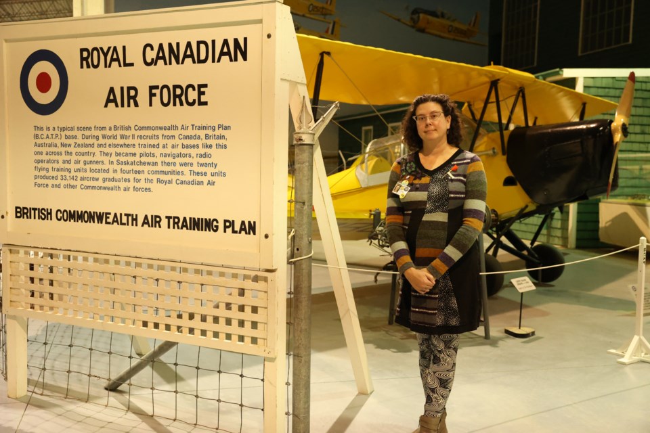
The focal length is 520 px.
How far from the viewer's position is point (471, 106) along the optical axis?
256 inches

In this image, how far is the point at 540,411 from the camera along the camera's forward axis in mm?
2738

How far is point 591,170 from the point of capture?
5090 mm

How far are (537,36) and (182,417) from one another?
44.2 ft

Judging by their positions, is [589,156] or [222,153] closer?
[222,153]

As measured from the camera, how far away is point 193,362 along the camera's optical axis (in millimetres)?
3416

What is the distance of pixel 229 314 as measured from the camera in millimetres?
2072

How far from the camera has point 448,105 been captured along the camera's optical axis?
7.29ft

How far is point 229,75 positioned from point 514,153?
165 inches

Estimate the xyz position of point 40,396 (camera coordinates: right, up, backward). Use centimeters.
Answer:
(-151, -96, -275)

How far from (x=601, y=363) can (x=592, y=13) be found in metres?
10.4

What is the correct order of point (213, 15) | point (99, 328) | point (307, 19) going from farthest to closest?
1. point (307, 19)
2. point (99, 328)
3. point (213, 15)

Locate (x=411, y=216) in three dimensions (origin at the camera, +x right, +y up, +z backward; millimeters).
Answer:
(370, 1, -2211)

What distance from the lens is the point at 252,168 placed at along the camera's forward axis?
200cm

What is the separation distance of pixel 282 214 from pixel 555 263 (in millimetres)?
5245

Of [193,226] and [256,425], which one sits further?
[256,425]

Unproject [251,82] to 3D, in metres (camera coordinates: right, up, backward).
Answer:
(-0.28, 0.51, -1.97)

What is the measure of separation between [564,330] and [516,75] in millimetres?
2524

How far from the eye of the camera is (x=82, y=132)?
2291mm

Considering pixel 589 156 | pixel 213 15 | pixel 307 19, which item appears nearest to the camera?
pixel 213 15

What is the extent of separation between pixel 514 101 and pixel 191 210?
4882mm

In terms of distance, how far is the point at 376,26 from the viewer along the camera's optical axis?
15.1m
